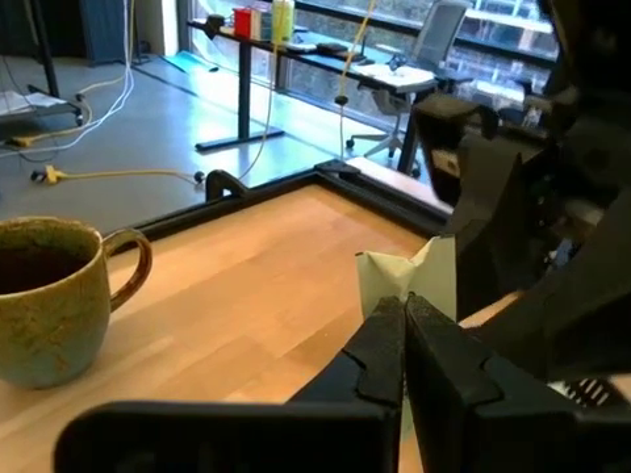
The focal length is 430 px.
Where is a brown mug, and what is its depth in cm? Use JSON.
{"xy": [26, 302], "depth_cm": 27.5}
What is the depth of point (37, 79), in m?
3.475
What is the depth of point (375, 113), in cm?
360.6
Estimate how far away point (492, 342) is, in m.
0.115
